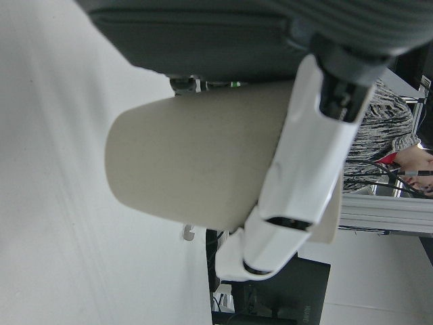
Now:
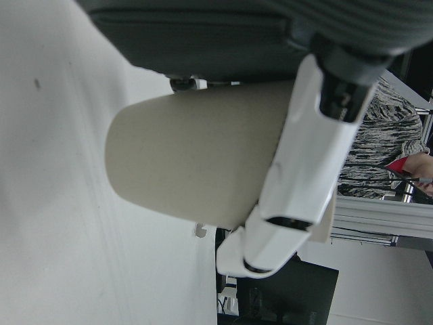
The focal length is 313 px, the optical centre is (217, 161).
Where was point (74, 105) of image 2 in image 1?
[48, 160]
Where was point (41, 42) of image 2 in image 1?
[11, 108]
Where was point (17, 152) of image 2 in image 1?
out of view
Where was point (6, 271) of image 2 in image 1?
out of view
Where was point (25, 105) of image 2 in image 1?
out of view
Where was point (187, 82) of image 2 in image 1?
on the gripper
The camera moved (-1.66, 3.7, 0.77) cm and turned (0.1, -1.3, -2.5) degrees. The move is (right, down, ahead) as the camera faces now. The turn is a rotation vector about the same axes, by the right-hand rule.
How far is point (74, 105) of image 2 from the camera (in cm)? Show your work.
In image 1: (48, 160)
Lens distortion: small
Corrected for the turn = (48, 160) rotated by (-0.1, 1.3, 2.5) degrees = (57, 153)
Shift in y = 153 − 105 = 48 px
Pixels from centre = 153 − 161 = -8 px
Depth = (focal length × move down − pixels from centre × move ahead) / shift = (313 × 3.7 − (-8) × 0.77) / 48 = (1158.1 − (-6.16)) / 48 = 1164.26 / 48 = 24.3 cm
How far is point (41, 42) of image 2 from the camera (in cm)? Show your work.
In image 1: (11, 108)
Lens distortion: small
Corrected for the turn = (11, 108) rotated by (-0.1, 1.3, 2.5) degrees = (24, 101)
Shift in y = 101 − 42 = 59 px
Pixels from centre = 101 − 161 = -60 px
Depth = (focal length × move down − pixels from centre × move ahead) / shift = (313 × 3.7 − (-60) × 0.77) / 59 = (1158.1 − (-46.2)) / 59 = 1204.3 / 59 = 20.4 cm
